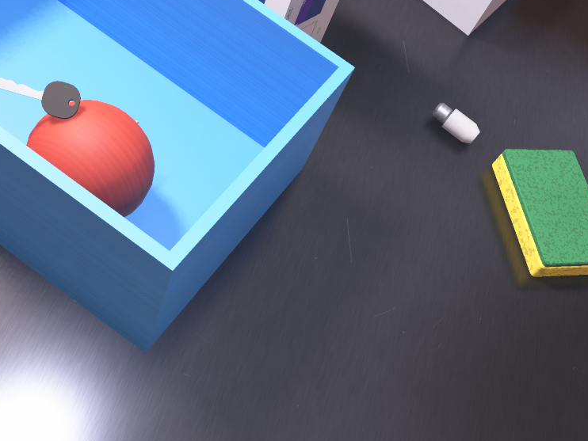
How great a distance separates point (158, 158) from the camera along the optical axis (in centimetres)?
56.6

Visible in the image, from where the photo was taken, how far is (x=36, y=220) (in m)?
0.44

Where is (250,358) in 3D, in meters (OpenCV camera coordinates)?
(-0.030, 0.093, 0.509)

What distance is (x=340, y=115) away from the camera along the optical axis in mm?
644

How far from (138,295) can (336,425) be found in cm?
16.4

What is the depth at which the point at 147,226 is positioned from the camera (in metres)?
0.53

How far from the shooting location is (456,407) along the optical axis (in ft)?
1.75

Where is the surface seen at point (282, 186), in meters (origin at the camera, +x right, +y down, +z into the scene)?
(-0.009, -0.025, 0.565)

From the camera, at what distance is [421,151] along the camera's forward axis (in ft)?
2.13

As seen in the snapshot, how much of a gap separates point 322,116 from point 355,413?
20.2cm

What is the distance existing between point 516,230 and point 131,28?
35.0cm

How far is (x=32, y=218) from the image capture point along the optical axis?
0.44 m

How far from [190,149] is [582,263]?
32.3cm

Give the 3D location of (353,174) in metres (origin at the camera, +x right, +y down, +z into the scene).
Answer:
(0.048, -0.037, 0.615)

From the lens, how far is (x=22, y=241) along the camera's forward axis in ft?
1.56

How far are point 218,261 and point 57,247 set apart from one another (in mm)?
112

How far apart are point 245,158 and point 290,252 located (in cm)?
8.4

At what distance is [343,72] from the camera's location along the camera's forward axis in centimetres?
50.0
